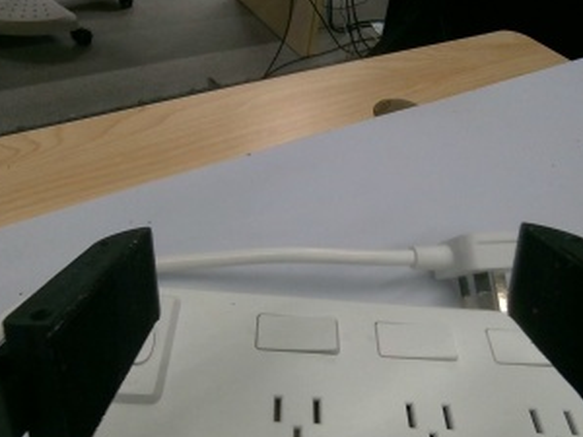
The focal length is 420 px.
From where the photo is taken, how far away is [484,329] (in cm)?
16.2

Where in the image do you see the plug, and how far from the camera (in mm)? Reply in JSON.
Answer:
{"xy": [469, 261], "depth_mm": 178}

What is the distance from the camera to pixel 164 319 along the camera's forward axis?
147mm

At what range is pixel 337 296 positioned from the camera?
192 millimetres

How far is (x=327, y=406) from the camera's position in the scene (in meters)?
0.14

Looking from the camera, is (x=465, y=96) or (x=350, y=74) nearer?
(x=465, y=96)

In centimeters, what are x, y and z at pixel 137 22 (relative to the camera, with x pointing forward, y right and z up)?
(164.2, -60.7, 77.2)

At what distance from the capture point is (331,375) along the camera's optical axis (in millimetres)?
142

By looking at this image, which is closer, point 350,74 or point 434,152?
point 434,152

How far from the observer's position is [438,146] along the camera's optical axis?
277mm

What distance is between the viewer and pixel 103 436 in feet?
0.40

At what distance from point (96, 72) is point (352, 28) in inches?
38.44

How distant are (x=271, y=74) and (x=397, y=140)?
1320 mm

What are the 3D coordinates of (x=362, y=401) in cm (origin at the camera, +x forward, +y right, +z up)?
(13.8, 2.3, -6.0)

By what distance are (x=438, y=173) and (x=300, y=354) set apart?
0.16 m

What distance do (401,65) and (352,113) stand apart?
9.8cm

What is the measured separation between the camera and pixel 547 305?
0.288ft

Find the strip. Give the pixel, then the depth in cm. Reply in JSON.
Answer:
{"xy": [364, 377], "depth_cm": 14.3}

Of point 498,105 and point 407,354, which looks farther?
point 498,105
